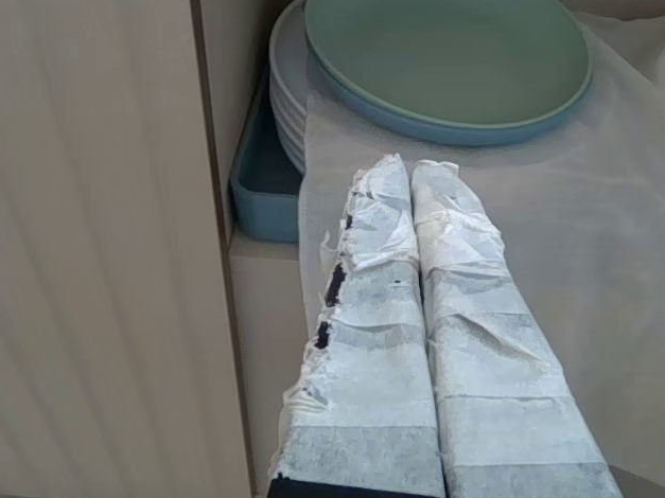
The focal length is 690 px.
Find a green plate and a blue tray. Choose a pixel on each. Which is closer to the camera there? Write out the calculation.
Green plate: pixel (441, 35), depth ≈ 48.2 cm
Blue tray: pixel (267, 181), depth ≈ 39.4 cm
Comparison: 39.4 < 48.2
Closer: blue tray
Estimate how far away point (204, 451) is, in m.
0.53
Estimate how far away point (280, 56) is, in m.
0.44
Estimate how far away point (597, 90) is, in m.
0.45
